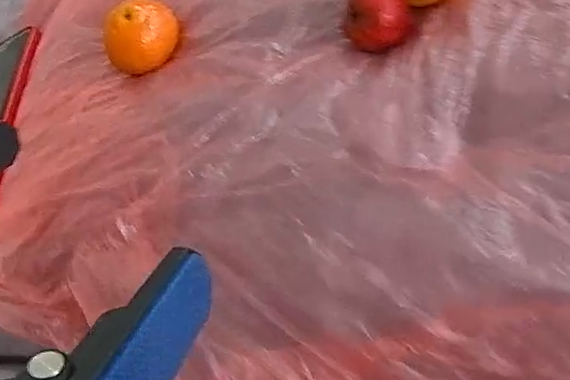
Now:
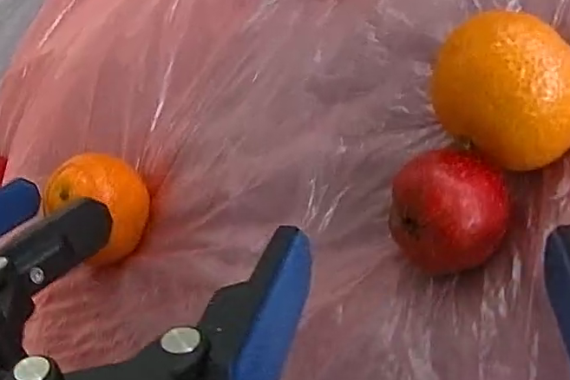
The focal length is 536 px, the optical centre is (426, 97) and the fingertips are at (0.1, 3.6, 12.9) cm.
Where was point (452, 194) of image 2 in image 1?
out of view
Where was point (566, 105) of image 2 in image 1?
out of view
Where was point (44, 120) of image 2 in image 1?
out of view
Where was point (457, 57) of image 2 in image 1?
out of view
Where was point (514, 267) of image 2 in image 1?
[409, 49]
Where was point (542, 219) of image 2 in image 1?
[426, 29]
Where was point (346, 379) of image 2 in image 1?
[308, 101]
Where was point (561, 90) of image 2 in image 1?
out of view
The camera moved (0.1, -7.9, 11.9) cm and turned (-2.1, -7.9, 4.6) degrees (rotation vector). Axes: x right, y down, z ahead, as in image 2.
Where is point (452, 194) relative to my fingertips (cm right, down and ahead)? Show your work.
Same point in image 1: out of view, so can't triangulate
Estimated depth ≈ 12.8 cm
Right of the camera = (x − centre x) × depth / focal length = (452 − 426) × 12.8 / 536 = 0.6 cm
Down from the camera = (y − centre y) × depth / focal length = (194 − 97) × 12.8 / 536 = 2.3 cm
Offset = (right, down, depth) − fingertips = (0.6, 2.3, 12.8) − (0.1, 3.6, 12.9) = (0.5, -1.3, -0.1) cm
Would closing now pinch that exact spot? maybe
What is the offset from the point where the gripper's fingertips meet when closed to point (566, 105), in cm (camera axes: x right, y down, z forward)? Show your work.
Same point in image 1: out of view, so can't triangulate
Estimated depth ≈ 13.2 cm
Right of the camera = (x − centre x) × depth / focal length = (566 − 426) × 13.2 / 536 = 3.4 cm
Down from the camera = (y − centre y) × depth / focal length = (105 − 97) × 13.2 / 536 = 0.2 cm
Offset = (right, down, depth) − fingertips = (3.4, 0.2, 13.2) − (0.1, 3.6, 12.9) = (3.3, -3.4, 0.3) cm
Would closing now pinch that exact spot? no
